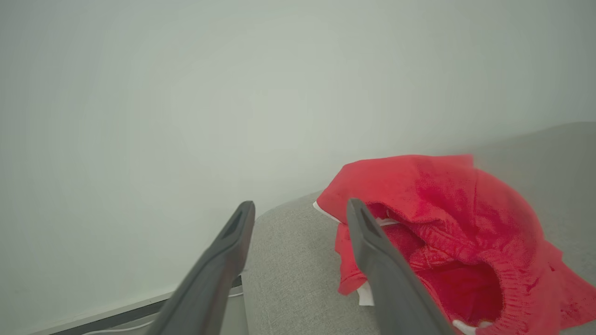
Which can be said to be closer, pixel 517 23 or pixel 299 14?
pixel 299 14

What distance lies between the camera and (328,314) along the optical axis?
0.767 feet

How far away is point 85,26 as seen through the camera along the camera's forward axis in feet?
1.096

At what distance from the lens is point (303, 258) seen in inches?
11.91

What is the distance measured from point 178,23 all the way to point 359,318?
1.584ft

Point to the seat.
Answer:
(289, 260)

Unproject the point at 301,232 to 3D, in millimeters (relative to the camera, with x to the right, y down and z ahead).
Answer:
(9, 72, 345)

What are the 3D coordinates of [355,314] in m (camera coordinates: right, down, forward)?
(0.059, 0.128, 0.224)

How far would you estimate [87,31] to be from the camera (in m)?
0.336

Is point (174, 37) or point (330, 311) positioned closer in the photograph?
point (330, 311)

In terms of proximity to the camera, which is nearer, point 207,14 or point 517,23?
point 207,14

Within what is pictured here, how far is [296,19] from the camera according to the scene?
391mm

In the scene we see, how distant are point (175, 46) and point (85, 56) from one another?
0.136m

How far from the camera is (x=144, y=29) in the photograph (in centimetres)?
35.0

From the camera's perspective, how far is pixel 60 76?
33.8 centimetres

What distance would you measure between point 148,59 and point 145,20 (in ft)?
0.193

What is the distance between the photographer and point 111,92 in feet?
1.171

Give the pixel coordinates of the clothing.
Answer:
[442, 224]

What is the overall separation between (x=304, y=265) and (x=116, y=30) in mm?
455
